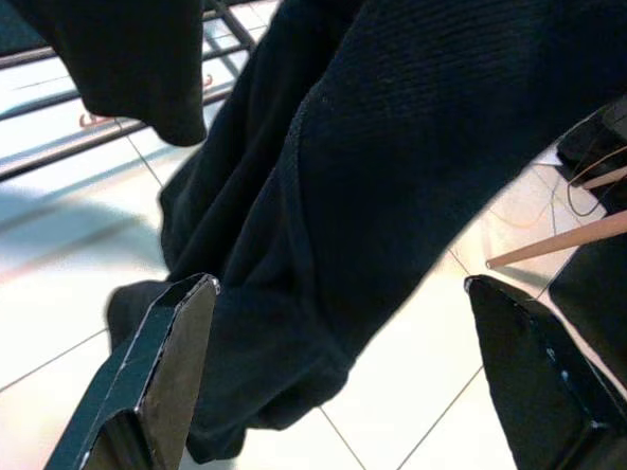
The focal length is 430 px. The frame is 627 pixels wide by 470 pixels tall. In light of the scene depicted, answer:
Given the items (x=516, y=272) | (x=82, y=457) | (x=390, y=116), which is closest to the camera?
(x=82, y=457)

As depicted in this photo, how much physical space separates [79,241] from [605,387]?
896 mm

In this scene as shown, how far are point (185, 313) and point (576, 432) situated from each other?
0.236 ft

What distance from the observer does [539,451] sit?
0.076m

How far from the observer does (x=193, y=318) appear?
9.1 centimetres

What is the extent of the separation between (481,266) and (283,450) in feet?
2.213

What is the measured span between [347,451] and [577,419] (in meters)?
0.872

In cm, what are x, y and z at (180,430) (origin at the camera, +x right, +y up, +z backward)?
(-2.6, -3.8, -8.2)

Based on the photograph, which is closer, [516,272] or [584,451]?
[584,451]

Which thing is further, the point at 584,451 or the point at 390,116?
the point at 390,116

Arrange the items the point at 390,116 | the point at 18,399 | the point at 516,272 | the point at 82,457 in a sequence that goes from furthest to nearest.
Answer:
the point at 516,272 → the point at 18,399 → the point at 390,116 → the point at 82,457

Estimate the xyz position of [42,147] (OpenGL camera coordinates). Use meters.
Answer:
(-0.545, 0.176, -0.849)

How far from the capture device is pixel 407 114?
9.6 centimetres

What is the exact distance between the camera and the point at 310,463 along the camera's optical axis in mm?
812

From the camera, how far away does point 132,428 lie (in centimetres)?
6.5

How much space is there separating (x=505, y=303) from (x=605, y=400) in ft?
0.093

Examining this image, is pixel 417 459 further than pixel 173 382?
Yes

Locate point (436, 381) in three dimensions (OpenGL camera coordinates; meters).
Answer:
(0.277, -0.329, -0.952)

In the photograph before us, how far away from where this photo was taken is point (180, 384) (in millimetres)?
82

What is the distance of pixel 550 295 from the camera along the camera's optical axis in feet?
3.823

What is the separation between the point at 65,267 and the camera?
79.0cm

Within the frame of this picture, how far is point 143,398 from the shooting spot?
66mm
